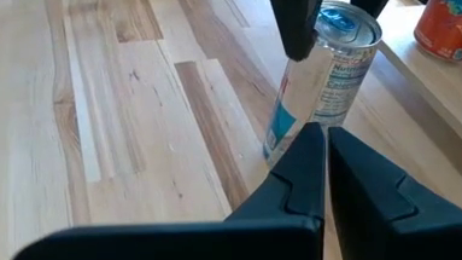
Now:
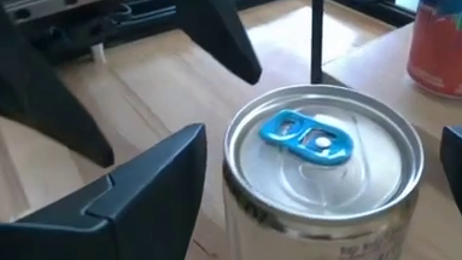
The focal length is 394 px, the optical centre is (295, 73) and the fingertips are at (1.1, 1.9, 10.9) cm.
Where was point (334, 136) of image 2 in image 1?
[348, 23]
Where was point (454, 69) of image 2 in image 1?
[441, 37]
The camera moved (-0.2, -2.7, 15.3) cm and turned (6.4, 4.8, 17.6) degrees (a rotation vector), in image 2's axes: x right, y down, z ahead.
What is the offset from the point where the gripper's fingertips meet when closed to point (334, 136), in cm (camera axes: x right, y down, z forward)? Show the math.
Match in image 1: (348, 23)
Lens distortion: small
With the camera's turn undone = (348, 23) rotated by (-6.4, -4.8, -17.6) degrees = (304, 58)
Shift in y = 58 - 136 = -78 px
Pixels from centre = 58 - 73 = -15 px
Depth = (focal length · move down - pixels from centre · move ahead) / shift = (394 · (-2.7) - (-15) · 15.3) / (-78) = (-1063.8 - (-229.5)) / (-78) = -834.3 / (-78) = 10.7 cm
Right of the camera = (x - centre x) · depth / focal length = (334 - 295) · 10.7 / 394 = 1.1 cm
Down from the camera = (y - centre y) · depth / focal length = (136 - 73) · 10.7 / 394 = 1.7 cm
From the fingertips = (right, down, depth) - fingertips = (1.1, 1.7, 10.7) - (1.1, 1.9, 10.9) = (0.0, -0.2, -0.2) cm
Would the fingertips close on that exact spot? yes
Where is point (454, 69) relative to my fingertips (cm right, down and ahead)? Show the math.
Match in image 1: (441, 37)
Lens distortion: small
With the camera's turn undone = (441, 37) rotated by (-6.4, -4.8, -17.6) degrees = (393, 45)
Shift in x = 393 - 454 = -61 px
Pixels from centre = 393 - 295 = 98 px
Depth = (focal length · move right - pixels from centre · move ahead) / shift = (394 · (-0.2) - 98 · 15.3) / (-61) = (-78.8 - 1499.4) / (-61) = -1578.2 / (-61) = 25.9 cm
Right of the camera = (x - centre x) · depth / focal length = (454 - 295) · 25.9 / 394 = 10.5 cm
Down from the camera = (y - centre y) · depth / focal length = (69 - 73) · 25.9 / 394 = -0.3 cm
From the fingertips = (right, down, depth) - fingertips = (10.5, -0.3, 25.9) - (1.1, 1.9, 10.9) = (9.4, -2.2, 15.0) cm
Would the fingertips close on that exact spot? no
